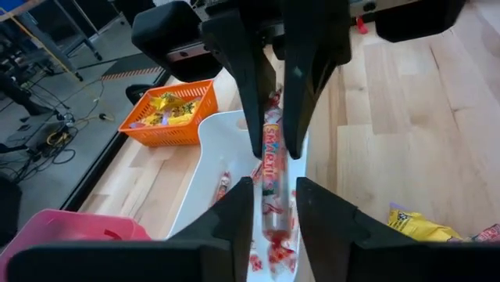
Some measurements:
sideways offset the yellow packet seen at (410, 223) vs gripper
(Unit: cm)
12.3 centimeters right

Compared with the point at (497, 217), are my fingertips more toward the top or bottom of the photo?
top

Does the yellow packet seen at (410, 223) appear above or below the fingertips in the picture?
below

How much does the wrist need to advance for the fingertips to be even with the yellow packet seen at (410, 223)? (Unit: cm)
about 7.9 centimeters

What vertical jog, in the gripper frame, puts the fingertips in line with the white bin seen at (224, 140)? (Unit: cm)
5.5 centimeters down

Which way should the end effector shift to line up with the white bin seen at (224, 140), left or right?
left

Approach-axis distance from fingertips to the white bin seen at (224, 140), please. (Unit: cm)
about 21.8 centimeters

